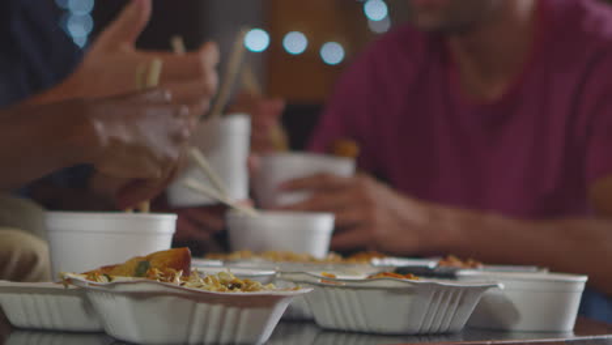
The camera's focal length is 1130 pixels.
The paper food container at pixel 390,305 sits 886 millimeters from the camera.
